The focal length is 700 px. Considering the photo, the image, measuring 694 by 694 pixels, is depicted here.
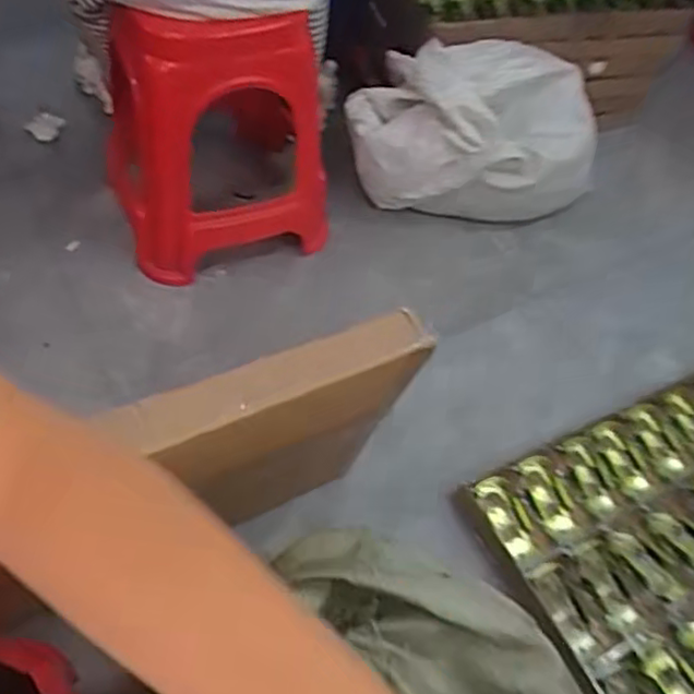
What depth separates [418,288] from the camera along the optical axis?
141.8 cm

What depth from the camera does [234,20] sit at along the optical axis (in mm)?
994

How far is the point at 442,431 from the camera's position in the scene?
3.951 ft

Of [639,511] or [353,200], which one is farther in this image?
[353,200]

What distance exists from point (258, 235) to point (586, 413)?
685 millimetres

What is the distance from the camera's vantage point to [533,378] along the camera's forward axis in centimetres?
127.6

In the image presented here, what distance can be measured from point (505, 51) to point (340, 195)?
0.428 m

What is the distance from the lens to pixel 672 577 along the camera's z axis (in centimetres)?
101.7

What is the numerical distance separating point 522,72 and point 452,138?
0.244 metres

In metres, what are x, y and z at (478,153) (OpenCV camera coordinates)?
(0.240, -0.353, 1.276)

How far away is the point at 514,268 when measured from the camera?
1415 mm

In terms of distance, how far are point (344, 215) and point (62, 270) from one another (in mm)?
554

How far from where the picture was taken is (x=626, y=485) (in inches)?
44.03

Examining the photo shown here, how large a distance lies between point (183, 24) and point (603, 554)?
3.187 ft

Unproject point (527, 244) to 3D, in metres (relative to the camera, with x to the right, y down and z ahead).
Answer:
(0.371, -0.209, 1.438)

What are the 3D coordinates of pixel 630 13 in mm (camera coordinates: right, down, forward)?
(625, -736, 1545)

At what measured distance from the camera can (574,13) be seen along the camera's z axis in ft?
5.008

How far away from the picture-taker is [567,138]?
1338mm

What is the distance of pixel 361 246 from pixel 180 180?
1.198 feet

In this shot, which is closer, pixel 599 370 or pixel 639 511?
pixel 639 511

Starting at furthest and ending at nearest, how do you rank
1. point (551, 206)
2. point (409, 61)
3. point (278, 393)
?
point (551, 206), point (409, 61), point (278, 393)

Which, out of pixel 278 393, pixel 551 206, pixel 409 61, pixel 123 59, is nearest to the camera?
pixel 278 393

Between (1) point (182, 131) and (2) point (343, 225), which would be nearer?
(1) point (182, 131)
